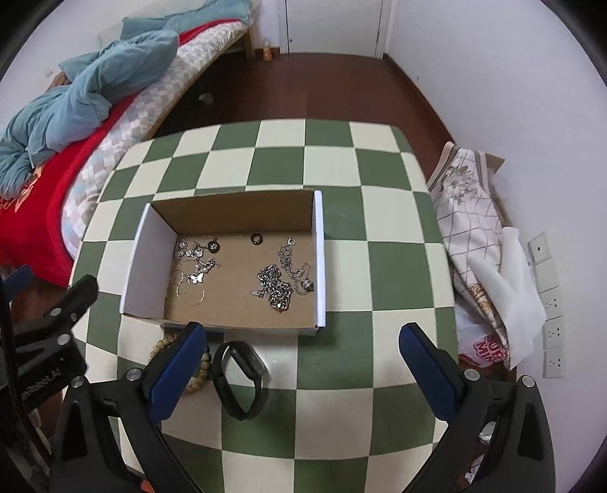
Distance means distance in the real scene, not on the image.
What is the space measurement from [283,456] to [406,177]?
0.382 meters

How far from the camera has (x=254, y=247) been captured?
260 millimetres

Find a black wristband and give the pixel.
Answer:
[239,376]

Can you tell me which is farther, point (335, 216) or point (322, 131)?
point (322, 131)

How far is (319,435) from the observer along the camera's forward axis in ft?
0.596

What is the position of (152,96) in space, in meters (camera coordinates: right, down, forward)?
(-0.447, -0.483, 0.464)

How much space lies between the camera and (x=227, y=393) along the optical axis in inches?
7.54

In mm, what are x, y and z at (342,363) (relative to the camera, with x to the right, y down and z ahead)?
(40, 104, 211)

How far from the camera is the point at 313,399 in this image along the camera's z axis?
0.650ft

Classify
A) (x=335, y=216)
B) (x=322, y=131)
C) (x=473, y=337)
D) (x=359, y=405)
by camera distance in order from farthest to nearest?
1. (x=473, y=337)
2. (x=322, y=131)
3. (x=335, y=216)
4. (x=359, y=405)

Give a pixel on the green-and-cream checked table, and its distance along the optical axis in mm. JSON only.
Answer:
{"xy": [342, 159], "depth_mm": 314}

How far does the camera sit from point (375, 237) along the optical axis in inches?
10.40

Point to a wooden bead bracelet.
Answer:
[203,366]

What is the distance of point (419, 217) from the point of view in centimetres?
27.5

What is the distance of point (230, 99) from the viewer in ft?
3.799

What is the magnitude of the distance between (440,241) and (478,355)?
0.466 meters

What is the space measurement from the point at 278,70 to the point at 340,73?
45.7cm

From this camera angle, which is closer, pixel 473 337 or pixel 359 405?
pixel 359 405

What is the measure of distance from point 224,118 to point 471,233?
1257 millimetres

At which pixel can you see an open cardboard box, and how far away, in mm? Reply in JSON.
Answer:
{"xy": [150, 250], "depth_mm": 210}

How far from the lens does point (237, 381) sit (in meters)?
0.205
